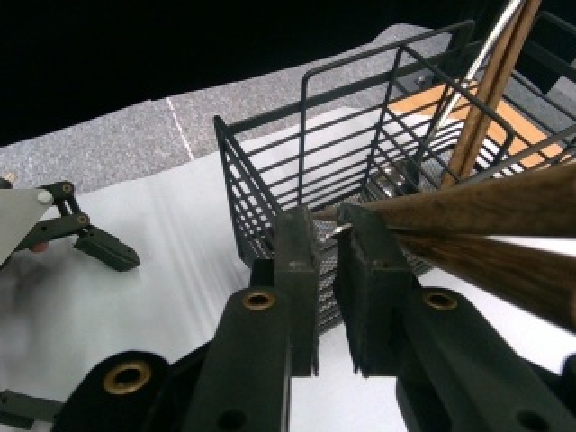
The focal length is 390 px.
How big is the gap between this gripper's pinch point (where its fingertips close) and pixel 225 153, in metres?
0.093

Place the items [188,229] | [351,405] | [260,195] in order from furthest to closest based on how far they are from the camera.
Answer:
[188,229], [351,405], [260,195]

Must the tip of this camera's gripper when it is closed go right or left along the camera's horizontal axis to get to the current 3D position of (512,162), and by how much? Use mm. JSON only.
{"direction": "right", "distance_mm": 94}

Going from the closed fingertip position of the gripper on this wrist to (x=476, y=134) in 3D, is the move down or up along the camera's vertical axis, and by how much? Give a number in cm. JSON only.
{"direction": "up", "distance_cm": 5.7}

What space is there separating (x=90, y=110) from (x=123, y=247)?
88.1 cm

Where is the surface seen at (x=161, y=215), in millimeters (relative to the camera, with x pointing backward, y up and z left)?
(-312, 1, 101)

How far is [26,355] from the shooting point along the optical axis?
0.810 ft

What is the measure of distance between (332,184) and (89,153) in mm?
1106

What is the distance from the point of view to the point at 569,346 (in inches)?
10.20

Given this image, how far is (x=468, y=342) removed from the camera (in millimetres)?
59

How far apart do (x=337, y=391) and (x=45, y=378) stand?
18.0cm

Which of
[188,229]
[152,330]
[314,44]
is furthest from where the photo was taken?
[314,44]

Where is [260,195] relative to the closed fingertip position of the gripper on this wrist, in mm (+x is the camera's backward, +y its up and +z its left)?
(-53, 15, 21)

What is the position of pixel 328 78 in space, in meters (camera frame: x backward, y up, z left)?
(-1.479, 0.522, -0.153)

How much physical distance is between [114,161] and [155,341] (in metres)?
1.066

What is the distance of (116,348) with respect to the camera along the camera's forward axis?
251mm

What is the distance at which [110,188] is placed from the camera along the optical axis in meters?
0.325

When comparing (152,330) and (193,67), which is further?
(193,67)

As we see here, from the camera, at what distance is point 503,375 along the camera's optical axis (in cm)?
5.3

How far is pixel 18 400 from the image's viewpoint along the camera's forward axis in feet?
0.650

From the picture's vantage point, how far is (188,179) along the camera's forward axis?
1.095ft

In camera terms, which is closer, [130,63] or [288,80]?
[130,63]

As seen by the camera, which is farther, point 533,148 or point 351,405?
point 351,405

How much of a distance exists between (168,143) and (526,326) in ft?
3.811

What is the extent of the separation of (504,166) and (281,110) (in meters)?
0.108

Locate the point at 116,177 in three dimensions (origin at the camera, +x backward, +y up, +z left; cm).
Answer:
(-115.2, 11.5, 50.8)

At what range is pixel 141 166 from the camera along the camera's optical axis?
1182mm
